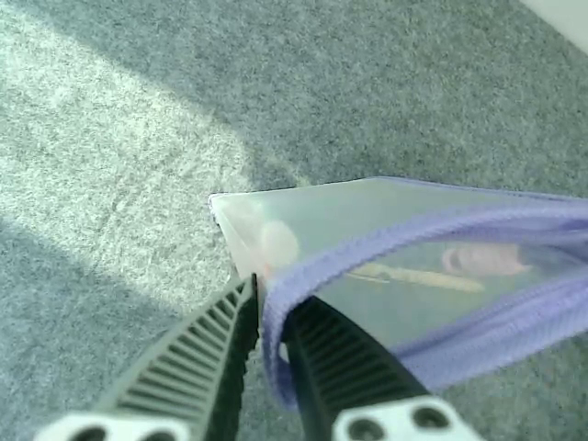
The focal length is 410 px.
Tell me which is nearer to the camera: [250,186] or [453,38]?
[250,186]

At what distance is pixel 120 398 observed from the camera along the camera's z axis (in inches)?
3.19

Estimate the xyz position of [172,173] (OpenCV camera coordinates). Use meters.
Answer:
(-0.084, -0.033, 0.288)

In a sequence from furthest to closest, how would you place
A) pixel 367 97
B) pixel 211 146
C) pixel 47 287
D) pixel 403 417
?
pixel 367 97 → pixel 211 146 → pixel 47 287 → pixel 403 417

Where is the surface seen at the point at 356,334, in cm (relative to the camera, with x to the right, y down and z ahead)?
(1.6, 2.9, 10.4)

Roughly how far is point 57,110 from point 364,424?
281 millimetres

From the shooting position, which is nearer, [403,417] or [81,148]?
[403,417]

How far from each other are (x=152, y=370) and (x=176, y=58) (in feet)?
0.847

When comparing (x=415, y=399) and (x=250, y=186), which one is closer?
(x=415, y=399)

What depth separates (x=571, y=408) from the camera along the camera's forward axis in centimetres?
36.4

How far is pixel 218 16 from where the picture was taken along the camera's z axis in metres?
0.307

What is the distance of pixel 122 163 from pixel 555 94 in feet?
1.268

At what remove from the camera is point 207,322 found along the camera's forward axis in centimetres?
10.9

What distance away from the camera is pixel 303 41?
325mm

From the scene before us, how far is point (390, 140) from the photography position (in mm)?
338

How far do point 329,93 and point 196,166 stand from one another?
12.0 cm

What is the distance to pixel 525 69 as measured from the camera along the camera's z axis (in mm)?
384

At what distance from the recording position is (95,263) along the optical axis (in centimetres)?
27.1

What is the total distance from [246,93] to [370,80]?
10.4 cm

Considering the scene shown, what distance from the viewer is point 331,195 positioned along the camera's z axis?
1.018 feet

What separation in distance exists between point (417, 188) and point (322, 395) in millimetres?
269

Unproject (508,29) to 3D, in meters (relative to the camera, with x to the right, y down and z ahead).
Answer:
(0.198, -0.175, 0.382)

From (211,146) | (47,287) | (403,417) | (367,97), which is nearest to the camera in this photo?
(403,417)
